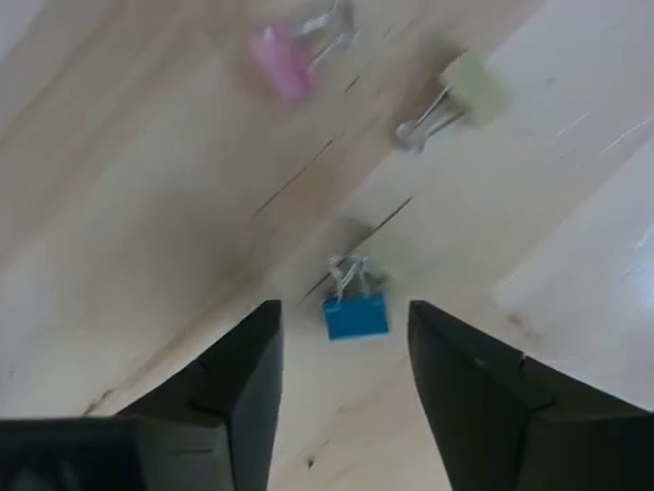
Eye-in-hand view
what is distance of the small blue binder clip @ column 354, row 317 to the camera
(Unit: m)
Maybe 0.110 m.

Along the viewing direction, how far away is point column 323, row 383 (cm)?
Its depth is about 11.8 cm.

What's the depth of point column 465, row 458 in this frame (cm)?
Roughly 7.9 cm from the viewpoint.

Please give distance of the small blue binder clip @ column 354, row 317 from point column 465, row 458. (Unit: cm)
About 4.1 cm apart.

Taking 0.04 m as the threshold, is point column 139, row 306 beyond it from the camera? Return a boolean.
true

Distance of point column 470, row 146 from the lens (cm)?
Roughly 10.9 cm.

